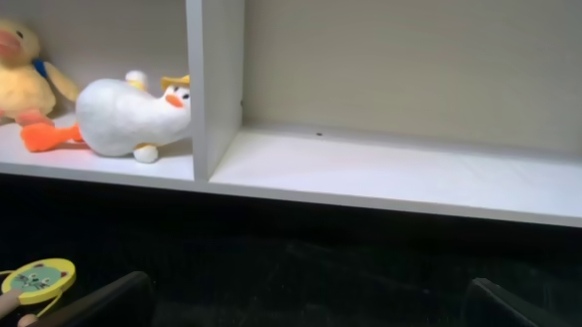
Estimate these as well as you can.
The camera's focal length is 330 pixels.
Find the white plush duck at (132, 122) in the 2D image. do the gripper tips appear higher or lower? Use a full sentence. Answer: The gripper tips are lower in the 2D image.
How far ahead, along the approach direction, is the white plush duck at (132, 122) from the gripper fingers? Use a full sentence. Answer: Along where the gripper points, the separation between its tips and the white plush duck is 21.5 centimeters.
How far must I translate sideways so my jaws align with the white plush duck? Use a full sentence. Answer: The lateral offset of the white plush duck from the gripper fingertips is 16.6 centimeters left.
